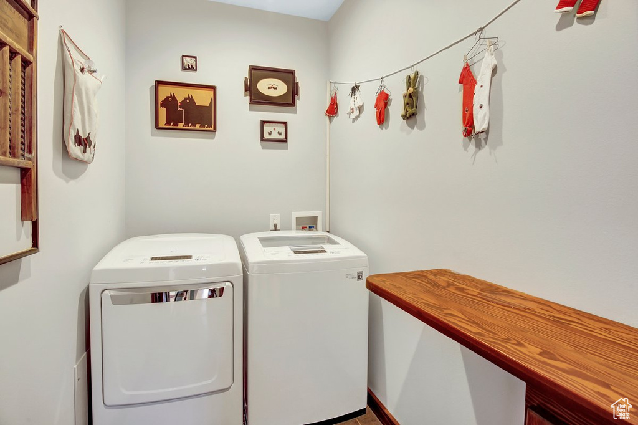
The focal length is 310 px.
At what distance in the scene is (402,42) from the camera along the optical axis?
155 centimetres

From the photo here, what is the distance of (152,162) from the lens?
83.7 inches

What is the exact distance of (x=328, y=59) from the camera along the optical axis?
2.49m

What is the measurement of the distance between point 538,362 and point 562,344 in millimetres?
121

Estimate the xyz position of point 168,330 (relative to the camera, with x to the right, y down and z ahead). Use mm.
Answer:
(-691, 542, 1419)

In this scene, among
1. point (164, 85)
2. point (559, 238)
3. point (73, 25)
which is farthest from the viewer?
point (164, 85)

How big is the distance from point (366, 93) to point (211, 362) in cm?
174

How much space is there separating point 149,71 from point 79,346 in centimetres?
171

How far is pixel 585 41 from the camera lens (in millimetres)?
793

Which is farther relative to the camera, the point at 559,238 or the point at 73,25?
the point at 73,25

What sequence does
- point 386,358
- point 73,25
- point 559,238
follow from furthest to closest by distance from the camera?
1. point 386,358
2. point 73,25
3. point 559,238

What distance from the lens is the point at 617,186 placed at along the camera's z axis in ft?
2.43

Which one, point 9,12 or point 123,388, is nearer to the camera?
point 9,12

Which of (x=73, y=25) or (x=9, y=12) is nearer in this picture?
(x=9, y=12)

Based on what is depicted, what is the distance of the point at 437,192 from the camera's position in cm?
133

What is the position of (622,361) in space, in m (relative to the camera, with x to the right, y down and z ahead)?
(0.55, 0.27, 0.56)

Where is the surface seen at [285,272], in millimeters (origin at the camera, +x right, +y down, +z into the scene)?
(-168, 302, 1554)

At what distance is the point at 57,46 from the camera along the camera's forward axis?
45.8 inches

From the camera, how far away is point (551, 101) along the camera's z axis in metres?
0.88

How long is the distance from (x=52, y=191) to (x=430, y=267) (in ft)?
5.01

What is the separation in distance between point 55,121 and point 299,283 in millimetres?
1213

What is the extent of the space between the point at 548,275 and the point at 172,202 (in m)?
2.14

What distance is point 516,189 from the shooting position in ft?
3.23
